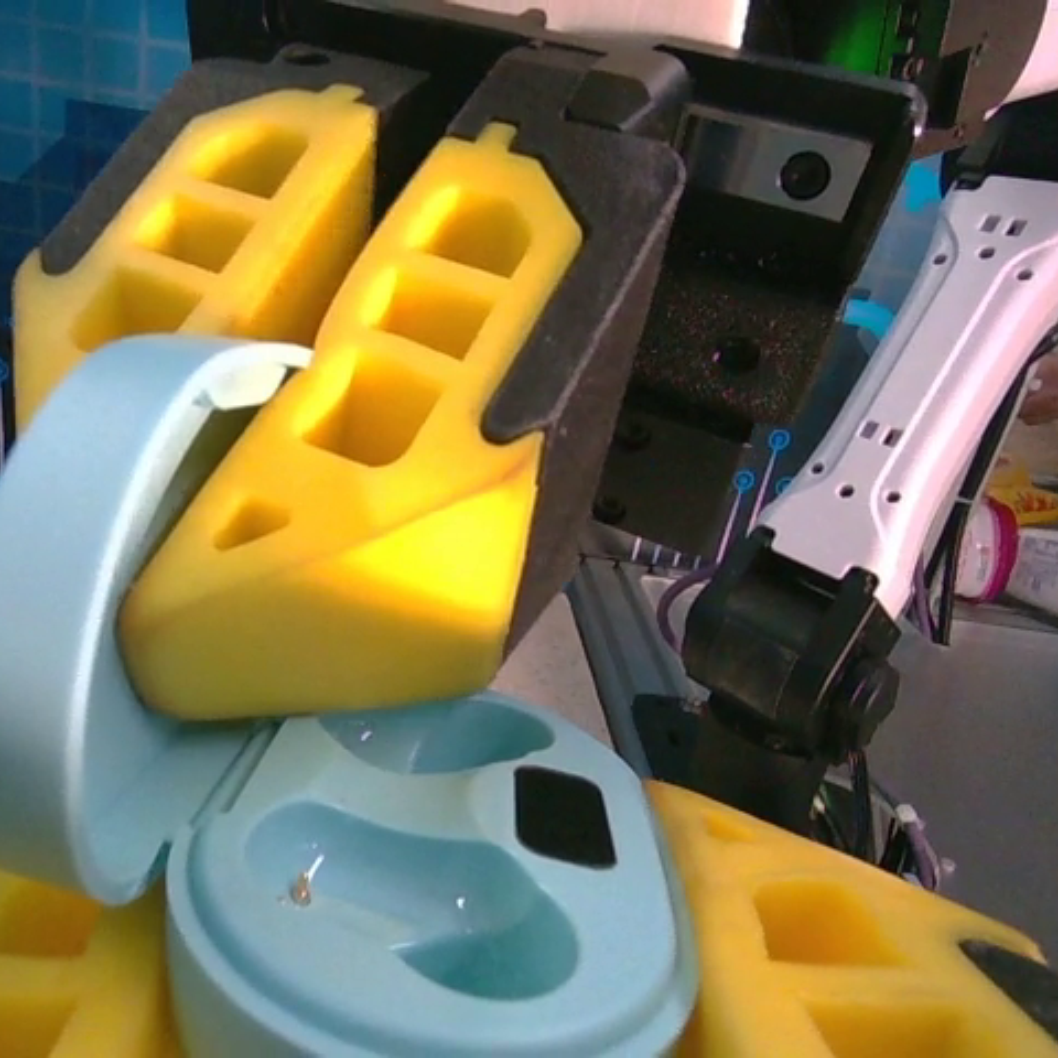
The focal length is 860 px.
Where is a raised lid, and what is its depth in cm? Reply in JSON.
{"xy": [47, 640], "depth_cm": 5.0}
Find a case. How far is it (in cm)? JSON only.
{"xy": [444, 882], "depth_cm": 6.5}
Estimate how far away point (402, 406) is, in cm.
7.6
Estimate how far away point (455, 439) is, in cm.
7.0
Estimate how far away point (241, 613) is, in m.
0.065
